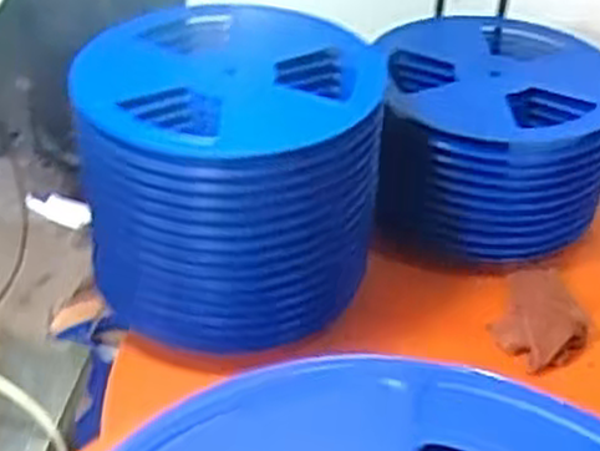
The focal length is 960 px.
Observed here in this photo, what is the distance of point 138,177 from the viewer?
0.923 m

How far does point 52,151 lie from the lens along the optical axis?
205.3cm

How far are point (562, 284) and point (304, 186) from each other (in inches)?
16.75

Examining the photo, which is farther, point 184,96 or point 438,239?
point 438,239

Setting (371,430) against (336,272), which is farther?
(336,272)

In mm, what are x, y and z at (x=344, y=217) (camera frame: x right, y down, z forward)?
(45, -8, 980)

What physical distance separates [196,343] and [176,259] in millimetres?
113

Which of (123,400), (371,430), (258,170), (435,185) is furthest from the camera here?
(435,185)

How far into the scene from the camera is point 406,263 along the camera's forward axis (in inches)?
46.42

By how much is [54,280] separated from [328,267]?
3.416 ft

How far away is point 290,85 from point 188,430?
66.5cm

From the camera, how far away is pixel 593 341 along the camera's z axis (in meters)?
1.102

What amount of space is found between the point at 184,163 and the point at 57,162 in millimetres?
1251

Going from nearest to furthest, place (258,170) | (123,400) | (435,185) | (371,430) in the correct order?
1. (371,430)
2. (258,170)
3. (123,400)
4. (435,185)

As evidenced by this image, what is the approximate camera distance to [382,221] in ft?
3.767

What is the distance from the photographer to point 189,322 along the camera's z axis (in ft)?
3.376

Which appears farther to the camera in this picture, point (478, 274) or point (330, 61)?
point (478, 274)

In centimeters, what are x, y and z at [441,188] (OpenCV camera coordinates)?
(16.6, -4.3, 112.9)

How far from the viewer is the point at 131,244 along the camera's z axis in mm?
979

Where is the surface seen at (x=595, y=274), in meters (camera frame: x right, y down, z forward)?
(0.374, 0.063, 1.221)

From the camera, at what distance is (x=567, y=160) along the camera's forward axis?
1.120 metres

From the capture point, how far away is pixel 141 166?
35.90 inches

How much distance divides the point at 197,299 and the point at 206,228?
97mm
